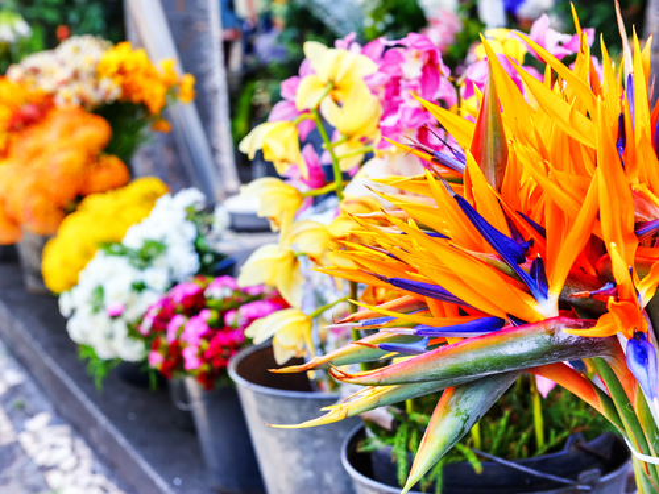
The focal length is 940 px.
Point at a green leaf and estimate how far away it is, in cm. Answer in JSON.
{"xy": [490, 138], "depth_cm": 78.1}
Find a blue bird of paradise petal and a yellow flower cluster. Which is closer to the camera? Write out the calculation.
Blue bird of paradise petal: pixel (500, 244), depth ≈ 75.9 cm
Yellow flower cluster: pixel (96, 229), depth ≈ 190.6 cm
Compare the depths: 75.9 < 190.6
Closer: blue bird of paradise petal
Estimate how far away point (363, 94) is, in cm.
103.1
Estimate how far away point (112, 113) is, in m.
2.318
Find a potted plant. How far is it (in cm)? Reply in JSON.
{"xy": [131, 273], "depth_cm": 169.4}
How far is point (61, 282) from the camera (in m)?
1.930
